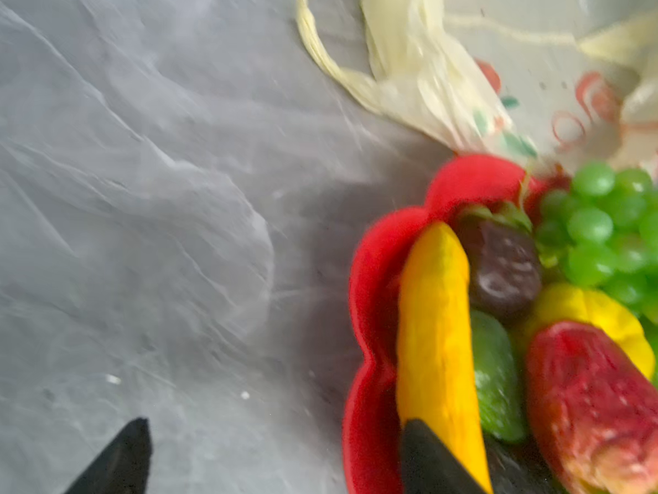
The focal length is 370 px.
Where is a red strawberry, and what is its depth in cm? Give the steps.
Position in the image: (607, 432)
Edge pixels: (547, 461), (651, 384)
Apparent size = √((651 − 547)² + (461 − 384)²) = 129 px
Physical size ≈ 5.2 cm
Distance from the camera = focal length × physical size ÷ apparent size = 370 × 5.2 ÷ 129 = 14.9 cm
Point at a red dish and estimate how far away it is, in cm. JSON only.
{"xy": [478, 178], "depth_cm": 22.0}
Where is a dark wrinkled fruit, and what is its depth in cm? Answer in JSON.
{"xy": [501, 250], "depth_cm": 19.4}
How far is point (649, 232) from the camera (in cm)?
19.4
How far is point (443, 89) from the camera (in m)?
0.240
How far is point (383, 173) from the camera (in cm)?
27.0
